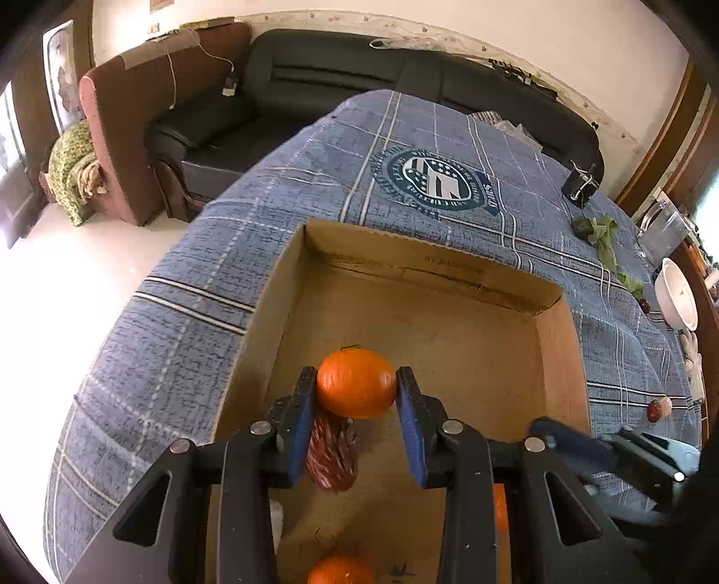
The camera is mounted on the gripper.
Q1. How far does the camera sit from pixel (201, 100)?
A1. Depth: 87.7 cm.

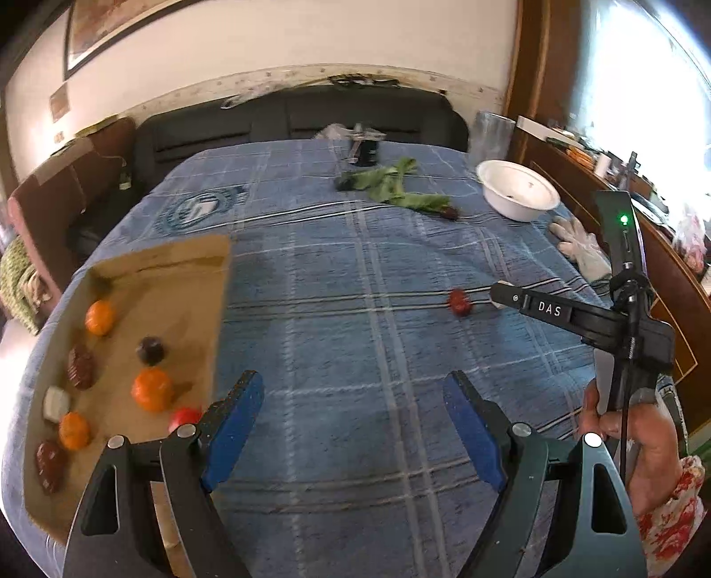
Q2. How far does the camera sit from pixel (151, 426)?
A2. Depth: 14.7 cm.

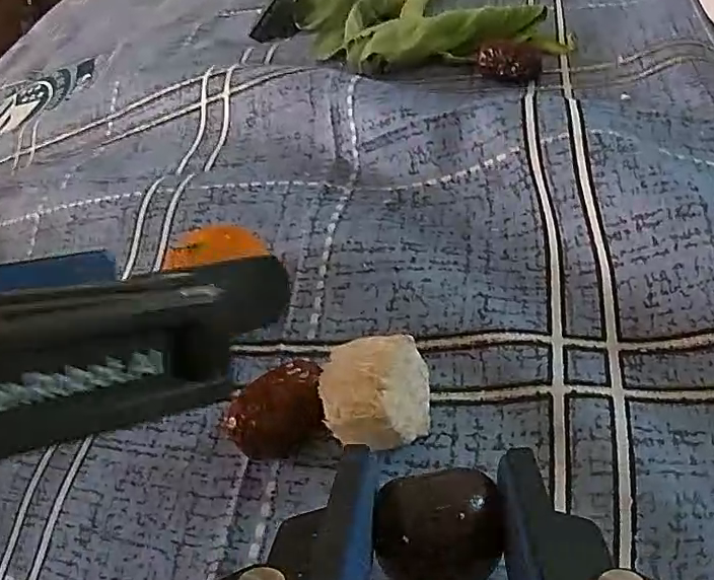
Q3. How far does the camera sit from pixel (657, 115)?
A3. Depth: 19.4 cm.

